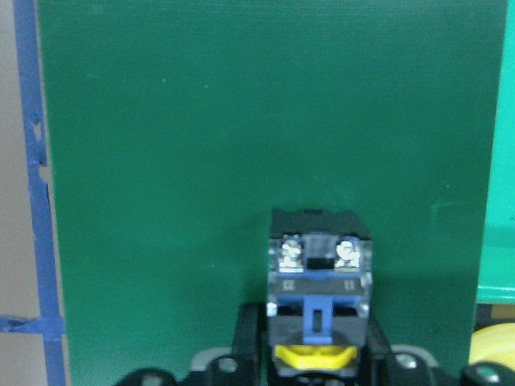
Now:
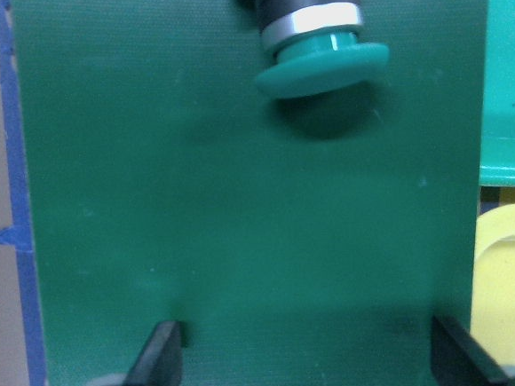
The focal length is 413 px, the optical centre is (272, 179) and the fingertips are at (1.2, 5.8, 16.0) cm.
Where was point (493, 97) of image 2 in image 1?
[493, 212]
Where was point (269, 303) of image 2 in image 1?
out of view
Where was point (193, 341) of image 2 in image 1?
out of view
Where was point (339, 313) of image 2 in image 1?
out of view
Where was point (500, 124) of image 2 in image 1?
[498, 236]
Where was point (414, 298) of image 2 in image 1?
out of view
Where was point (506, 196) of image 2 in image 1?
[499, 313]
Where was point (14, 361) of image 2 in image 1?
out of view
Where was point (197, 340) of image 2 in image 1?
out of view
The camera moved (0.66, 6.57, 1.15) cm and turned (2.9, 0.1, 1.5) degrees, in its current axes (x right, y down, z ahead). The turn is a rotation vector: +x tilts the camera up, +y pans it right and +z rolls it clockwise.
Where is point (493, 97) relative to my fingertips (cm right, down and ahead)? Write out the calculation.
In image 1: (493, 212)
Lens distortion: small
Without the rotation = (493, 212) rotated by (-2.9, -0.1, -1.5) degrees = (494, 227)
Parallax in y = 227 - 97 = 130 px
Pixels from centre = 227 - 179 = 48 px
Depth = (focal length · move down - pixels from centre · move ahead) / parallax = (413 · 6.57 - 48 · 1.15) / 130 = (2713.41 - 55.2) / 130 = 2658.21 / 130 = 20.4 cm
Right of the camera = (x - centre x) · depth / focal length = (493 - 272) · 20.4 / 413 = 10.9 cm
Down from the camera = (y - centre y) · depth / focal length = (97 - 179) · 20.4 / 413 = -4.1 cm
From the fingertips = (right, down, depth) - fingertips = (10.9, -4.1, 20.4) - (1.2, 5.8, 16.0) = (9.7, -9.9, 4.4) cm
Would the fingertips close on that exact spot? no
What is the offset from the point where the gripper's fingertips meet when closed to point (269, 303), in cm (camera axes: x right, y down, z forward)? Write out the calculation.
In image 1: out of view, so can't triangulate
Estimated depth ≈ 14.0 cm
Right of the camera = (x - centre x) · depth / focal length = (269 - 272) · 14.0 / 413 = -0.1 cm
Down from the camera = (y - centre y) · depth / focal length = (303 - 179) · 14.0 / 413 = 4.2 cm
From the fingertips = (right, down, depth) - fingertips = (-0.1, 4.2, 14.0) - (1.2, 5.8, 16.0) = (-1.3, -1.6, -2.0) cm
Would the fingertips close on that exact spot? no
